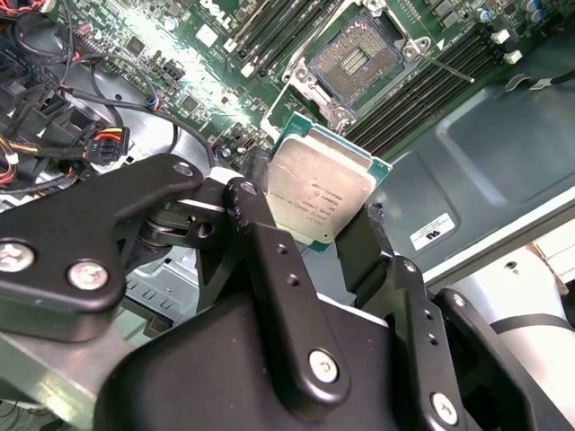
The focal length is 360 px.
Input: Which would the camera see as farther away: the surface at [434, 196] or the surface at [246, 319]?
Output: the surface at [434, 196]
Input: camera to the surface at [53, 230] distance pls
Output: approx. 6.5 cm
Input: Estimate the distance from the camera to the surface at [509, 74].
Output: approx. 27.8 cm
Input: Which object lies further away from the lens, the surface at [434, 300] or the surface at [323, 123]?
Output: the surface at [323, 123]
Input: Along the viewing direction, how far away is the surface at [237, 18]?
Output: approx. 26.3 cm
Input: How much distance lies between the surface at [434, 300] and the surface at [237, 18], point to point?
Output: approx. 24.4 cm
